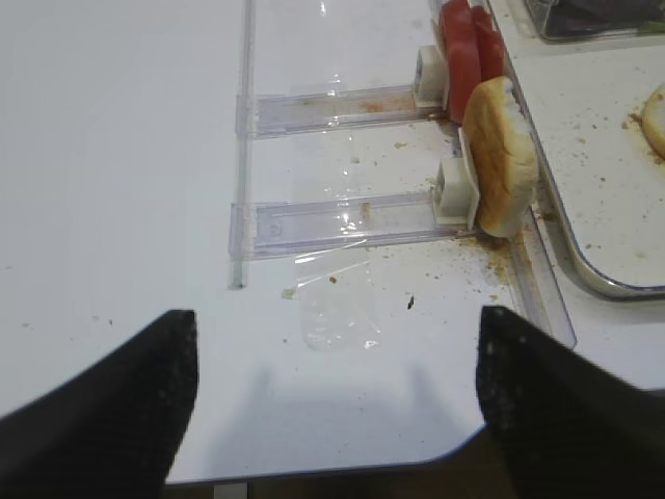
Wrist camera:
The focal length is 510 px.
**Question:** What's the distance to pixel <538, 48> from the camera position?
**Answer:** 402 millimetres

**Question:** Find out if pixel <499, 230> is farther than 610 millimetres from the camera
Answer yes or no.
**Answer:** No

**Question:** So how far away from us is pixel <414, 466> in this picture?
**Answer:** 249 millimetres

**Question:** How far back from the lens is pixel <640, 217>?
**Answer:** 313 millimetres

**Question:** Estimate the true distance between pixel <499, 230> and pixel <186, 395>.
**Answer:** 214 millimetres

**Question:** which one closer to camera, pixel <186, 395> or pixel <49, 317>?
**Answer:** Pixel <186, 395>

**Question:** dist pixel <414, 466> to pixel <49, 317>?
**Answer:** 225 millimetres

**Question:** Can you measure pixel <59, 112> to pixel <640, 217>?
**Answer:** 419 millimetres

